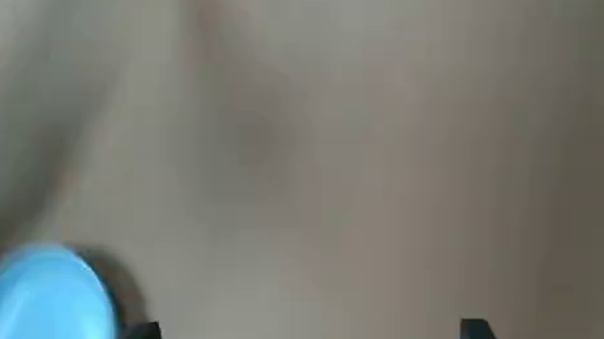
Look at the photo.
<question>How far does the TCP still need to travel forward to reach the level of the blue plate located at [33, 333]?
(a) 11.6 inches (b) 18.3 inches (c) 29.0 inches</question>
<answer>(a) 11.6 inches</answer>
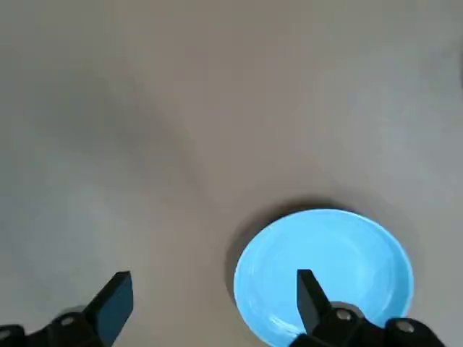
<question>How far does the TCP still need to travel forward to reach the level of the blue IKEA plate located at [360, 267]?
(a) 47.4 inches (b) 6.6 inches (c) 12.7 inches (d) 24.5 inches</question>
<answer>(b) 6.6 inches</answer>
